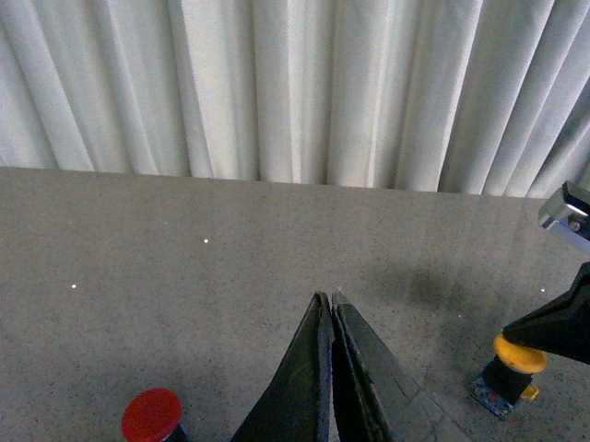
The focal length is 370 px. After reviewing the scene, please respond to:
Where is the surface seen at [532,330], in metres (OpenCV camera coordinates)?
(0.176, 0.077, 0.271)

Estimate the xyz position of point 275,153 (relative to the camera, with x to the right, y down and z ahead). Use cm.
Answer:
(-3.6, -13.4, 67.5)

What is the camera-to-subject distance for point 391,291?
1.488 feet

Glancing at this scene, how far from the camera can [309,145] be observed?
2.283 ft

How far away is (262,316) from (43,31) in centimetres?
57.6

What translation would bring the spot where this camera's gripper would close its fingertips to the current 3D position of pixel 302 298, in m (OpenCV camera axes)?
(0.001, 0.065, 0.340)

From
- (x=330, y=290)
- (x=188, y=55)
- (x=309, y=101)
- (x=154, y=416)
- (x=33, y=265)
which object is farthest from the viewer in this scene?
(x=309, y=101)

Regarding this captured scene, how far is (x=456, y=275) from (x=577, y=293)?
22.8 cm

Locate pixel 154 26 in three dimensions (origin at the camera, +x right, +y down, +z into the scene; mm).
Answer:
(-222, -317, 577)

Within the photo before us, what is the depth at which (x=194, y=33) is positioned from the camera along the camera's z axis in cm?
54.7

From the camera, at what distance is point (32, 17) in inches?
22.29

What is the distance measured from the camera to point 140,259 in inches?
19.92

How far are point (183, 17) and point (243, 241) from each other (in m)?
0.336

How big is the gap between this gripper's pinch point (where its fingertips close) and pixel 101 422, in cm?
30.4

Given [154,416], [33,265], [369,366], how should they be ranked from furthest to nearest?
[33,265], [154,416], [369,366]

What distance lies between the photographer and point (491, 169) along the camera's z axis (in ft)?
2.178

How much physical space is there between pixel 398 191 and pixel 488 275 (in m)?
0.256

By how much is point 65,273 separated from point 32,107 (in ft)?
1.305

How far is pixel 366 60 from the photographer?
563 mm

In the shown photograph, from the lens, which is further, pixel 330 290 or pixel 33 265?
pixel 33 265

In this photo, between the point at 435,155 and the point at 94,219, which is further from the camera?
the point at 435,155

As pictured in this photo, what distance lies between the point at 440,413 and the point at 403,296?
1.324 ft

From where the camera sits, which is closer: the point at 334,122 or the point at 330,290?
the point at 330,290

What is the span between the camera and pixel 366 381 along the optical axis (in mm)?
67

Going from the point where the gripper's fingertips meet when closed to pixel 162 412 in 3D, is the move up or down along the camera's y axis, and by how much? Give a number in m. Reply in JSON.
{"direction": "down", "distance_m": 0.095}

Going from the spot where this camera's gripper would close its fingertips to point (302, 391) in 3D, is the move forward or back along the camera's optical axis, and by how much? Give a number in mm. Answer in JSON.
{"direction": "back", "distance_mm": 38}

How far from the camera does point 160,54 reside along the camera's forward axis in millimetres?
605
